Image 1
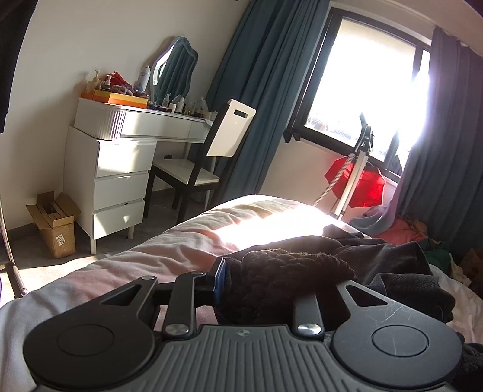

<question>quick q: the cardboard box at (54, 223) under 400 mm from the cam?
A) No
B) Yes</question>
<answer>A) No</answer>
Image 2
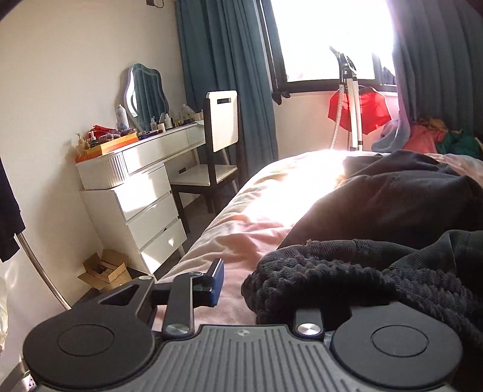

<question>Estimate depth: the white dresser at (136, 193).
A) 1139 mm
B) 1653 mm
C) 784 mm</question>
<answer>A) 1139 mm</answer>
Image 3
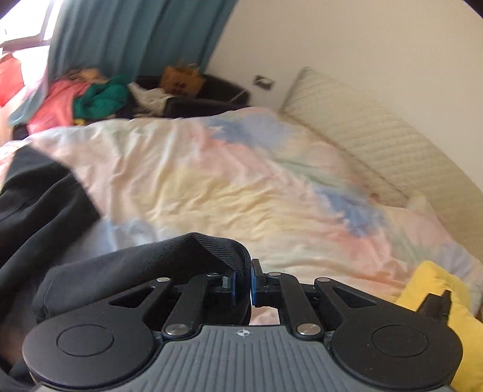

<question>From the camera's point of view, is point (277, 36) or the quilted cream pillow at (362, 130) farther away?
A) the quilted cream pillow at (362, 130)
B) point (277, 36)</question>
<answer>B) point (277, 36)</answer>
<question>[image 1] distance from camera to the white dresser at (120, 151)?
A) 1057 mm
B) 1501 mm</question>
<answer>A) 1057 mm</answer>
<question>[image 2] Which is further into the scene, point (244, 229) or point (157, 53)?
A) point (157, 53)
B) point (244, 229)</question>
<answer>A) point (157, 53)</answer>
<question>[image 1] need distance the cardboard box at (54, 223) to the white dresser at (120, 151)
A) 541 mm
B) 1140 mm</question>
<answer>A) 541 mm</answer>
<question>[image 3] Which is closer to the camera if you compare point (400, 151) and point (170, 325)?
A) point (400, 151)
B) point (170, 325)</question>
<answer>B) point (170, 325)</answer>
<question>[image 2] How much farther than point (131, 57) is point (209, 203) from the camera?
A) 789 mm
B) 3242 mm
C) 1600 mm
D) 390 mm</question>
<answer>A) 789 mm</answer>
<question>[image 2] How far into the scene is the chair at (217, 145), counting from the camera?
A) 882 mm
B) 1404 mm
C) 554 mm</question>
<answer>B) 1404 mm</answer>
